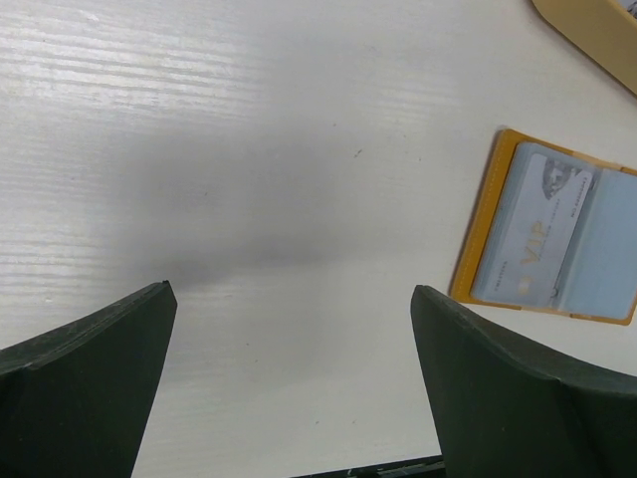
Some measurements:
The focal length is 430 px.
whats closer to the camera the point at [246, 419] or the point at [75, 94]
the point at [75, 94]
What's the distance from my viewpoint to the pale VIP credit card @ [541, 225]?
around 260 millimetres
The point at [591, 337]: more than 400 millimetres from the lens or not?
no
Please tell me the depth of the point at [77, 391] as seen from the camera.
around 86 millimetres
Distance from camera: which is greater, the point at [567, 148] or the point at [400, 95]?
the point at [567, 148]
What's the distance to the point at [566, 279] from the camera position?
around 279 millimetres
